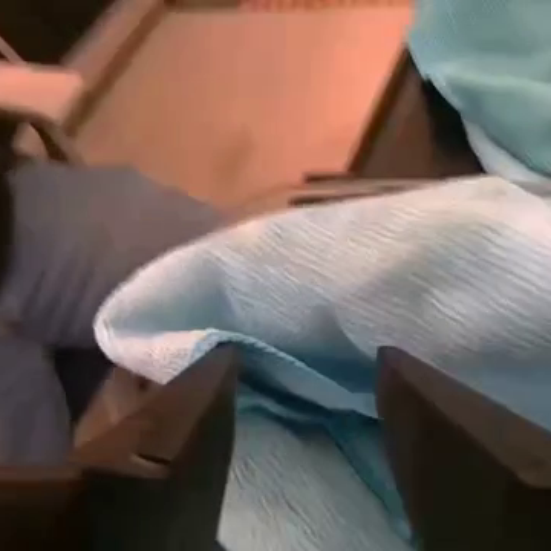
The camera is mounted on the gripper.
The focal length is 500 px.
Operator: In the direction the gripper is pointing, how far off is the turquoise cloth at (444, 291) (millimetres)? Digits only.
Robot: 16
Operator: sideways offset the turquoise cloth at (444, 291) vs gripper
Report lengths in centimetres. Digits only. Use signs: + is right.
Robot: 3.3
